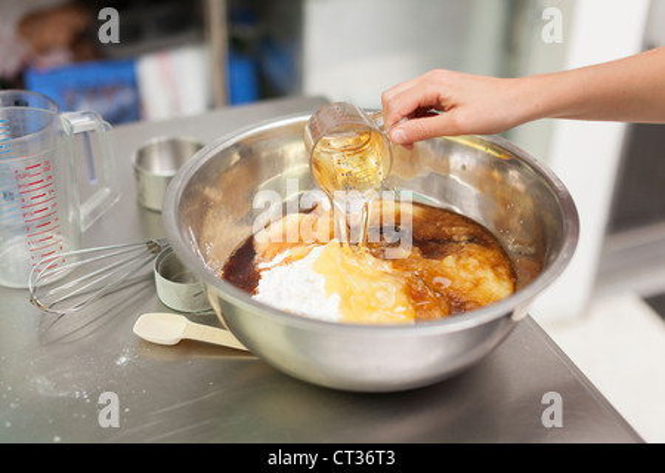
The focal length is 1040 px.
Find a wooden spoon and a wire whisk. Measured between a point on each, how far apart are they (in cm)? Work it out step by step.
Wooden spoon: pixel (182, 330), depth ≈ 94.8 cm
Wire whisk: pixel (89, 274), depth ≈ 102.5 cm
Difference across the image ≈ 11.4 cm
Depth difference = 102.5 − 94.8 = 7.7 cm
Straight-line distance = √(difference across the image² + depth difference²) = √(11.4² + 7.7²) = 13.8 cm
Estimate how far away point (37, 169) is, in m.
0.996
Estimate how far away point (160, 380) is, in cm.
92.2
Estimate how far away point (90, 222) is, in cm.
111.2
